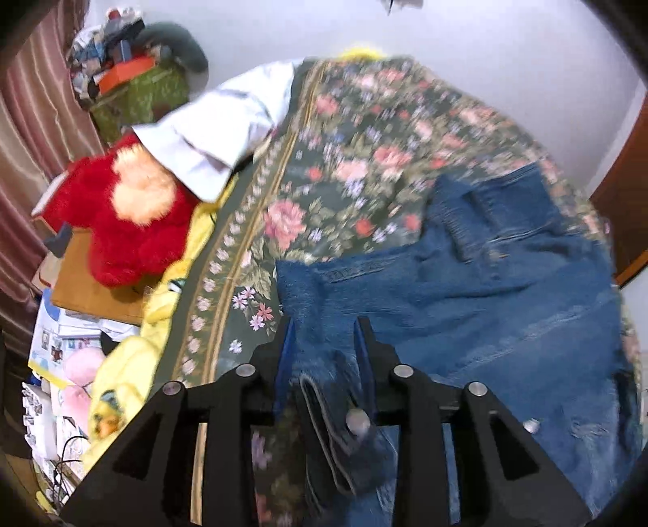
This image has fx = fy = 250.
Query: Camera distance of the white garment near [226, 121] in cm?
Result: 36.0 cm
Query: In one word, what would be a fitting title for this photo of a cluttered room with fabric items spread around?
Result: Laundry
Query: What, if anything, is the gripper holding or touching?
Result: Its open jaws are over the blue denim and may be touching it, but they don't appear to be gripping anything.
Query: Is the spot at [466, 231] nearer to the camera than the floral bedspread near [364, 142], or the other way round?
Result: The spot at [466, 231]
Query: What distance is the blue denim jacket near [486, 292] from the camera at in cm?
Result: 22.7 cm
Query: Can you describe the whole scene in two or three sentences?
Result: A blue denim item lies on a dark green floral cover, with a black gripper reaching in from the bottom. To the left are a white cloth, a yellow fabric, a fluffy red plush and a jumble of other items. A pale wall is behind, with a shiny curtain at the left edge.
